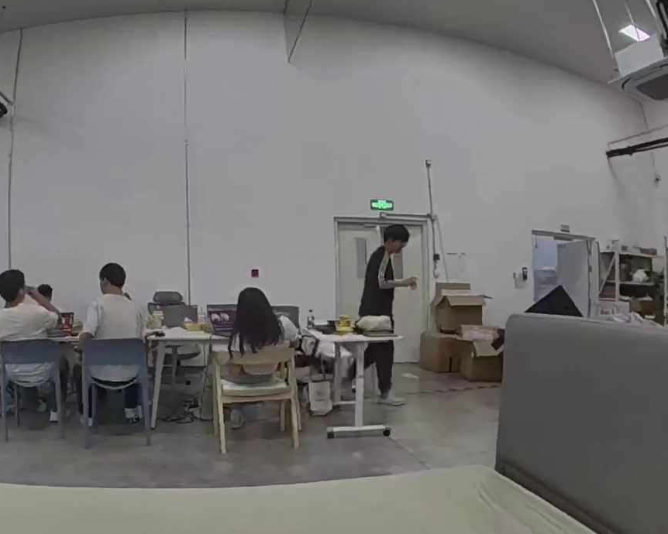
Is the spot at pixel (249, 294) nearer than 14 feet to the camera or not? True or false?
true

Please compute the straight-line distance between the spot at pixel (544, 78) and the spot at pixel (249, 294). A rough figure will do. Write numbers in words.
twenty-six feet

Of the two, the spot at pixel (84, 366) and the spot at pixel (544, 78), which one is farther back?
the spot at pixel (544, 78)

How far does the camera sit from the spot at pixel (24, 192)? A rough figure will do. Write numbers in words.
seventeen feet

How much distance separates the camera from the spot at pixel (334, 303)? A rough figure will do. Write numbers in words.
twenty-one feet

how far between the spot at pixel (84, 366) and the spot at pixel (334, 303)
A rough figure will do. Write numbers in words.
thirteen feet

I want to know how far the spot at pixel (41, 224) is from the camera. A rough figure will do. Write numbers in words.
seventeen feet

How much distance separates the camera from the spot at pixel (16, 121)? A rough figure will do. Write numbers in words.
seventeen feet

